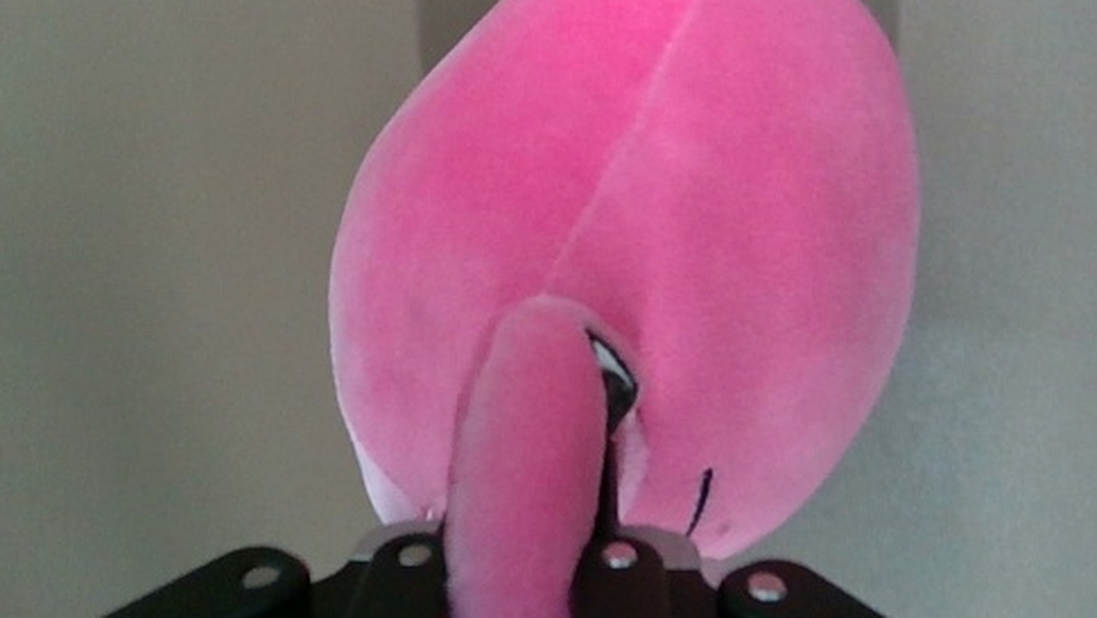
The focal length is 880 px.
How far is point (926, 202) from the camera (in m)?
0.26
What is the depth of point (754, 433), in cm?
16.3
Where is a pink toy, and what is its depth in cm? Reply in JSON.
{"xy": [659, 164], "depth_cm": 16.0}
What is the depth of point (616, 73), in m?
0.17
